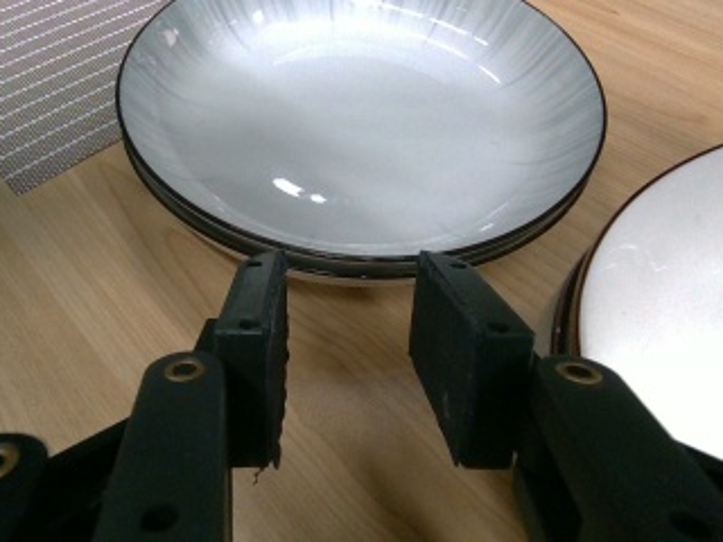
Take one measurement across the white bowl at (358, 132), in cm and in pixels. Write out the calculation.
Actual size ≈ 15.8 cm
Opposite edges: (125, 138), (602, 138)
Apparent size = 602 - 125 = 477 px
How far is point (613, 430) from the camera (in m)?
0.06
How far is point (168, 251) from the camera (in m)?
0.18
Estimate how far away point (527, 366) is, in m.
0.07
